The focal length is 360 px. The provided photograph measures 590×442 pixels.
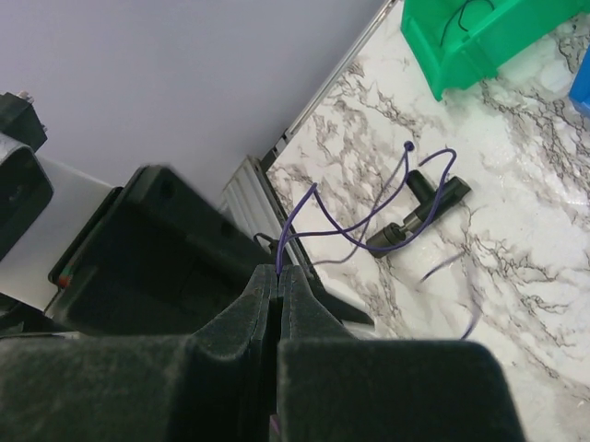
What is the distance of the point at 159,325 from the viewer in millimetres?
147

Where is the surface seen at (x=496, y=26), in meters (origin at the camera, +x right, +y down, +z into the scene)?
(0.178, -0.176, 0.319)

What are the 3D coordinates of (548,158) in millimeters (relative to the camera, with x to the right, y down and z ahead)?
(234, -60, 335)

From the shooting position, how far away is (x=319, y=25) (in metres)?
0.54

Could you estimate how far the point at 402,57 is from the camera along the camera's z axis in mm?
471

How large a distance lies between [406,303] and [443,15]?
34.1 centimetres

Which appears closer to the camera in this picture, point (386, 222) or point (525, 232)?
point (525, 232)

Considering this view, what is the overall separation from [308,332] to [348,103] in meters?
0.50

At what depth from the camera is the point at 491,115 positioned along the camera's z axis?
378 mm

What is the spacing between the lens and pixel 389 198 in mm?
450

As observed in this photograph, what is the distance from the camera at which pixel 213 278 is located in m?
0.17

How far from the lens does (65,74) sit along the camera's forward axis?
0.46 meters

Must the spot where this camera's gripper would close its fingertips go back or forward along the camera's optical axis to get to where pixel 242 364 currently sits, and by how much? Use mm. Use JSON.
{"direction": "back", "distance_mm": 103}

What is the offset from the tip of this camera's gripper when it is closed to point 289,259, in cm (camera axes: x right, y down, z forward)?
(-0.7, 3.6, 41.1)

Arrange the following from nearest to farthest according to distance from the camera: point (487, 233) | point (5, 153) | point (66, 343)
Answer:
point (66, 343) → point (5, 153) → point (487, 233)

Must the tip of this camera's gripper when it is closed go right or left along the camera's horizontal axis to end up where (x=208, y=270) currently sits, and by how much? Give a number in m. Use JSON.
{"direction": "left", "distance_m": 0.035}

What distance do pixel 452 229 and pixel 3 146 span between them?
38.0 cm

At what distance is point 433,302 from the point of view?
39.0 centimetres

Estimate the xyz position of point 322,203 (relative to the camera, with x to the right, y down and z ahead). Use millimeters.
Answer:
(36, -29, 526)

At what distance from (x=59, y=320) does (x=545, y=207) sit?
0.38 meters

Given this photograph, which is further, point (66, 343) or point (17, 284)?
point (17, 284)

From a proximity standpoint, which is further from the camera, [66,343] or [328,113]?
[328,113]

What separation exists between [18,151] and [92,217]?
4.5 centimetres

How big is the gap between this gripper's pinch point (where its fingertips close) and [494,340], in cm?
28.9

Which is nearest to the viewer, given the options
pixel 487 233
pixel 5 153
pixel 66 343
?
pixel 66 343

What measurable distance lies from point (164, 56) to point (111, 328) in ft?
1.50

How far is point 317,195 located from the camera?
531 millimetres
